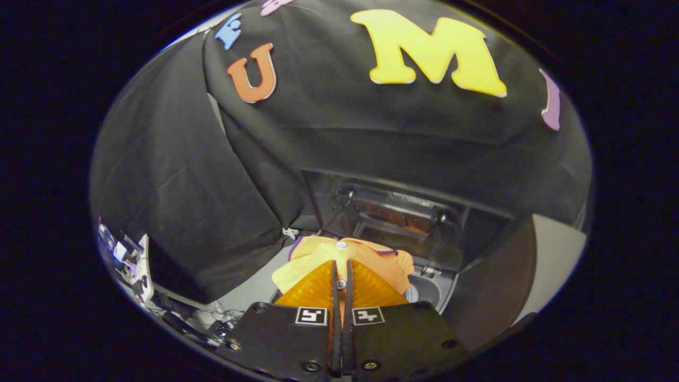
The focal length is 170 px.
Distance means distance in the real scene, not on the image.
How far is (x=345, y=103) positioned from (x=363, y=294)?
526 mm

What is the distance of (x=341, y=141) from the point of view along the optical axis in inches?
22.66

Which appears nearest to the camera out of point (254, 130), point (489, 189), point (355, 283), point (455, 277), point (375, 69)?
point (355, 283)

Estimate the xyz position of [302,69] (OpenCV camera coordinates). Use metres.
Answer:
(-0.135, -0.450, 0.391)

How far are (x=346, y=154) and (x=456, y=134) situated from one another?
0.390 meters

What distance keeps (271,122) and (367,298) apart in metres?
0.757

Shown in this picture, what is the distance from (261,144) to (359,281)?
2.699 feet

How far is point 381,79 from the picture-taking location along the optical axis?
13.43 inches

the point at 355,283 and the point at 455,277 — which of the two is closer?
the point at 355,283

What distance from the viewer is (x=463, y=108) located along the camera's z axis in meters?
0.303

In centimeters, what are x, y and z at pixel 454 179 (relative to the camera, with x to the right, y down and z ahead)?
(36.9, -5.2, 48.3)

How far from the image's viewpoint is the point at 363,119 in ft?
1.545

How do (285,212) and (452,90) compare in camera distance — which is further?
(285,212)

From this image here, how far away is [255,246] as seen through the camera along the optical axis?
1075 millimetres

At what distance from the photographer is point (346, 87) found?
40.4 centimetres

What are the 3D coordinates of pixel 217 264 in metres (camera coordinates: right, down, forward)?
(-0.904, 0.588, 0.853)

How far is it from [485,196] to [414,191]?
48.3 cm

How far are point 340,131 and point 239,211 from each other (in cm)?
82.8

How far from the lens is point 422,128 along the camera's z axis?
410 mm

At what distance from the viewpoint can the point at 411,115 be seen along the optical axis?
0.396 metres

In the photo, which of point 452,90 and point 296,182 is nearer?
point 452,90

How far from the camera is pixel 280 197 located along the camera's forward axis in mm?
1030

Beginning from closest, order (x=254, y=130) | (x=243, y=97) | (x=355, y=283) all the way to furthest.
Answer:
(x=355, y=283) → (x=243, y=97) → (x=254, y=130)
